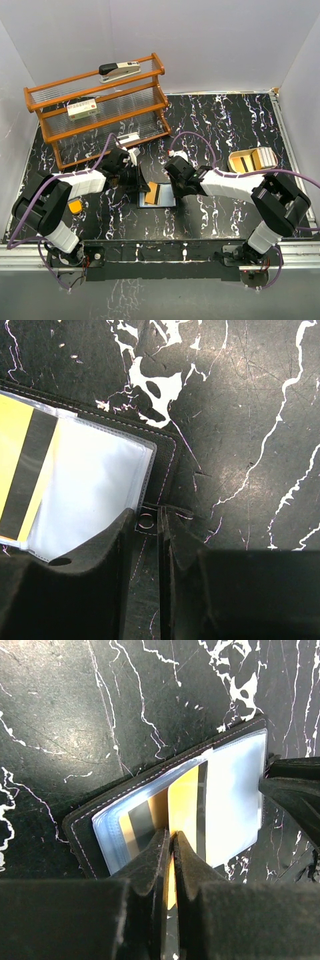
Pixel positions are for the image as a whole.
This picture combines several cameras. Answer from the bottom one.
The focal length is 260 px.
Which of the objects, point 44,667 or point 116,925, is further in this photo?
point 44,667

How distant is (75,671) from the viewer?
4.10 inches

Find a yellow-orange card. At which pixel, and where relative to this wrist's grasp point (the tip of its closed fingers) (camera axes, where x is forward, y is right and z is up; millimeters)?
(186, 807), offset (8, 9, 16)

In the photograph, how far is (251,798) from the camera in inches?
7.89

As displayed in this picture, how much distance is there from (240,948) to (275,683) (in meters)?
0.20

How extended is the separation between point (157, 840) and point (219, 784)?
0.07 meters

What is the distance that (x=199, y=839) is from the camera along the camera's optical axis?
17.8cm

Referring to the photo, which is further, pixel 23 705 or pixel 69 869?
pixel 69 869

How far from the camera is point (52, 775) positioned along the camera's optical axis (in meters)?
0.11

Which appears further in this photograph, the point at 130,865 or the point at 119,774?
the point at 119,774

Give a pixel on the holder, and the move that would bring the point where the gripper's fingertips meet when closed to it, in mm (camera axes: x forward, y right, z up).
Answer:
[233, 800], offset (39, 47, 20)

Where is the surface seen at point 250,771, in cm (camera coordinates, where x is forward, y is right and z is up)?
(18.8, 6.6, 2.1)

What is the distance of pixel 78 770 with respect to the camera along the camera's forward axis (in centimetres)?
11.9

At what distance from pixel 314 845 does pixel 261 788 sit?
57 mm

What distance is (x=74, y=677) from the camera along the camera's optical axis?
0.10 meters

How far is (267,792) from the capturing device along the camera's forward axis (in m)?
0.19

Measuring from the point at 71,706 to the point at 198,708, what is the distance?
72 mm

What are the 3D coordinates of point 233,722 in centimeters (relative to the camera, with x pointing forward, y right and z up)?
(17.0, 4.9, 5.1)

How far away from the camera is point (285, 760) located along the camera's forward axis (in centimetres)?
20.0
